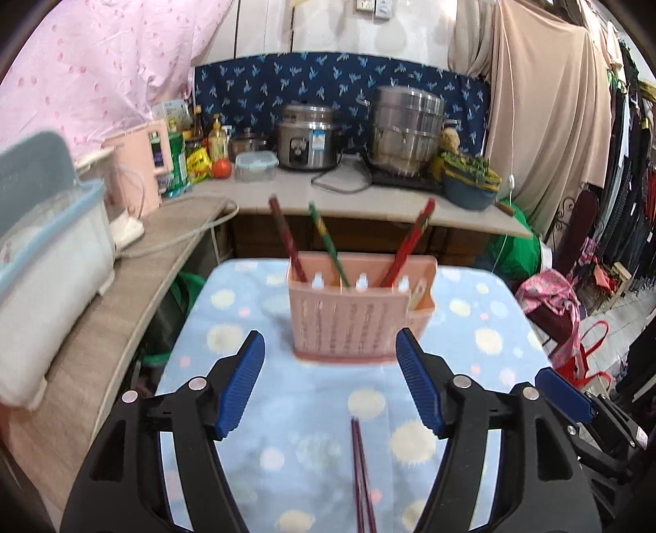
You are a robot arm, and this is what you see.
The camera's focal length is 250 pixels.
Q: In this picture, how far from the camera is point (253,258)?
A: 89.7 cm
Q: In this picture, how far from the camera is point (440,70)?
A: 83.4 cm
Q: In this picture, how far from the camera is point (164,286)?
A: 35.9 cm
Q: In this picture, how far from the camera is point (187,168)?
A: 82.9 cm
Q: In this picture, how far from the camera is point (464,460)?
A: 4.2 cm
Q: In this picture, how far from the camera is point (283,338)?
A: 37.7 cm
